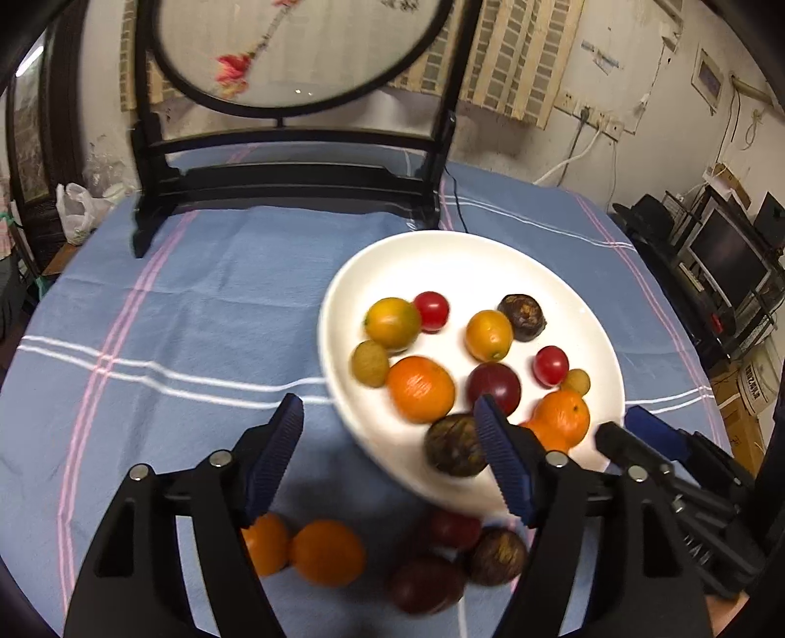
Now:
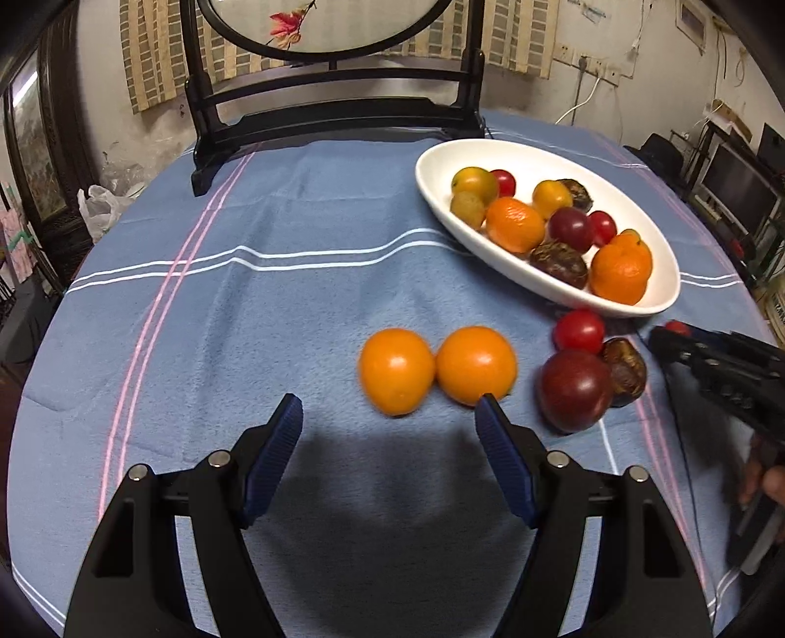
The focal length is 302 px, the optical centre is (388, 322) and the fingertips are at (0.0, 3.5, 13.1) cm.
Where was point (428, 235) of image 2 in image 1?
[322, 388]
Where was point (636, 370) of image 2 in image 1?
[510, 565]
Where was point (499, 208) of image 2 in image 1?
[400, 378]
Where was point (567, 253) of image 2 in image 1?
[468, 438]
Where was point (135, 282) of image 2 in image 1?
[69, 367]
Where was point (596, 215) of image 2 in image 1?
[544, 353]
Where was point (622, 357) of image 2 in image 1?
[497, 553]
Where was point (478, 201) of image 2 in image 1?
[382, 358]
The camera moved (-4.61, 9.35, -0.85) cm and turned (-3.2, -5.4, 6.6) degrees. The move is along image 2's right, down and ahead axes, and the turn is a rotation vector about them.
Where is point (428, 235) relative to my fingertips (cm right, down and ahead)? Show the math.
Match in image 1: (322, 388)
Lens distortion: small
Without the rotation = (322, 388) rotated by (3.2, 5.4, -6.6) degrees = (359, 375)
Shift in y = 375 - 235 = 140 px
Pixels from centre = 375 - 322 = 53 px
Depth = (focal length × move down - pixels from centre × move ahead) / shift = (302 × 9.35 - 53 × (-0.85)) / 140 = (2823.7 - (-45.05)) / 140 = 2868.75 / 140 = 20.5 cm
Right of the camera ≈ 2.8 cm
Down from the camera ≈ -6.1 cm
From the fingertips = (right, down, depth) - fingertips = (2.8, -6.1, 20.5) - (0.0, 3.5, 13.1) = (2.8, -9.6, 7.4) cm
If I closed now, would that point be between the fingertips? no
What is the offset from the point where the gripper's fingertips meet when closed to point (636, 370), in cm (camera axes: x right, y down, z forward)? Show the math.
Match in image 1: (510, 565)
Lens distortion: too large to triangulate
Depth by eye ≈ 12.7 cm
Right of the camera ≈ 14.1 cm
Down from the camera ≈ 2.7 cm
From the fingertips = (right, down, depth) - fingertips = (14.1, 2.7, 12.7) - (0.0, 3.5, 13.1) = (14.1, -0.8, -0.4) cm
If I closed now, would that point be between the fingertips? no
